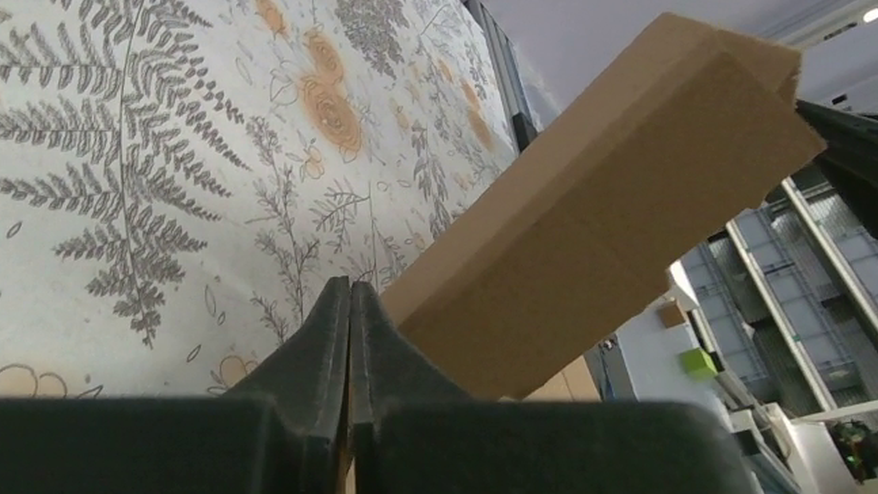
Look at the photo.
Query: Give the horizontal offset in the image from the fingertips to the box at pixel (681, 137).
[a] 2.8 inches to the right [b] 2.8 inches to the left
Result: a
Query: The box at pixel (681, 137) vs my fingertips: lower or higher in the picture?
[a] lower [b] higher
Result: b
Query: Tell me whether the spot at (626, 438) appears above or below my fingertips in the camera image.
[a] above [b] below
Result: b
